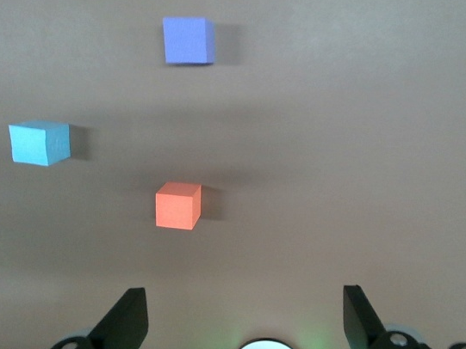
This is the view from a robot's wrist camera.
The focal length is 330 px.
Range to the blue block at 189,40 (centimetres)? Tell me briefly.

Close to 46.4 centimetres.

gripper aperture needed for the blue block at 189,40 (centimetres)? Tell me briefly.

It's about 7.0 centimetres across.

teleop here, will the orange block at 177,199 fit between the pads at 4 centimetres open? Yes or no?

no

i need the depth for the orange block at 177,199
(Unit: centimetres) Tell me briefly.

That's 55.0 centimetres.

